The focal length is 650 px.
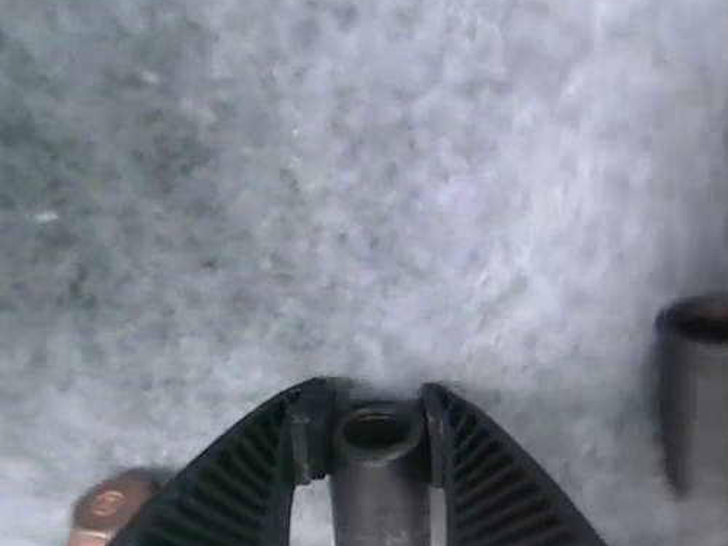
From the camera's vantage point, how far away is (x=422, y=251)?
0.110m

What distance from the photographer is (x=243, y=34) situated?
0.322 feet

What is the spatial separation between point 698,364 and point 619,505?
0.043 m

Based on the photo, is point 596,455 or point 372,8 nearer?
point 372,8

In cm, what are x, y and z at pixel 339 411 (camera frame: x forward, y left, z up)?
(11.9, 0.4, -2.5)

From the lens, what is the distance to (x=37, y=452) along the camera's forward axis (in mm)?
127

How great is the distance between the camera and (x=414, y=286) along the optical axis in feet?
0.368

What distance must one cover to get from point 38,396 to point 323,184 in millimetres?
66

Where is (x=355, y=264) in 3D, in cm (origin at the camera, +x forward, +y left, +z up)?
(11.1, 0.1, 0.1)

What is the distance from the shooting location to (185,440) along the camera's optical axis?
0.411 ft

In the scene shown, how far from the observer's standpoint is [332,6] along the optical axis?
9.6cm

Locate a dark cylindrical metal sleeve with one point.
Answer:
(383, 530)

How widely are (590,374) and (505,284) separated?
2.5cm

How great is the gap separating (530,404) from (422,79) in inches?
2.43

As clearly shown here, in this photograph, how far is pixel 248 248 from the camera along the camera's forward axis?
111 millimetres

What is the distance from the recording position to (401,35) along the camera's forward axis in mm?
98
